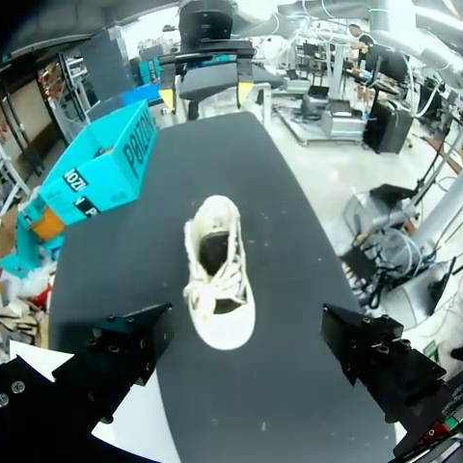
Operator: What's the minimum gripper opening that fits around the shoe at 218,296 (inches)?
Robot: 3.1
